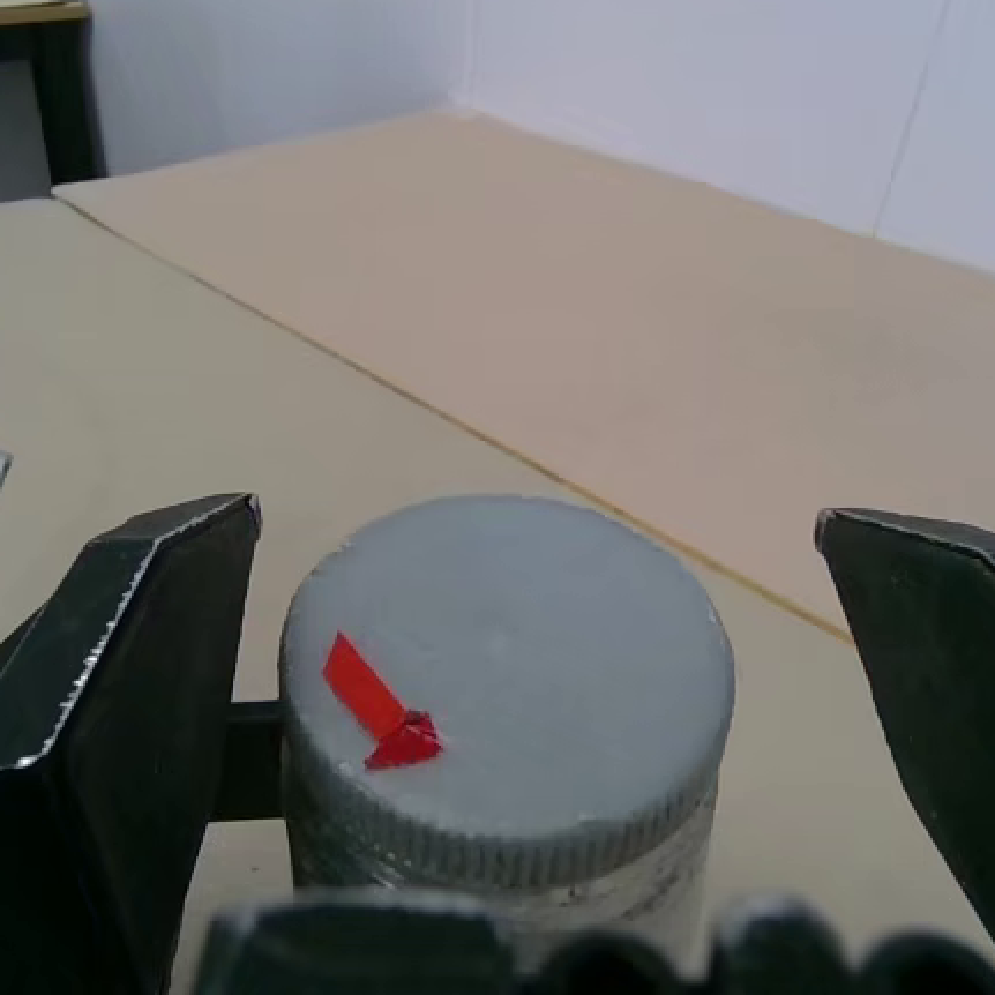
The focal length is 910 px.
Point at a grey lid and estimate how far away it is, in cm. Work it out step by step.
Position in the image: (564, 654)
Edge pixels: (282, 691), (732, 691)
Span in pixels = 732 - 282 = 450 px
Physical span ~ 4.4 cm
Depth = focal length * physical span / span in pixels = 910 * 4.4 / 450 = 8.9 cm
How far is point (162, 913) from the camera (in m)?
0.073
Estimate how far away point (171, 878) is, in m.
0.076
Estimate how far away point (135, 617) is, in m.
0.068
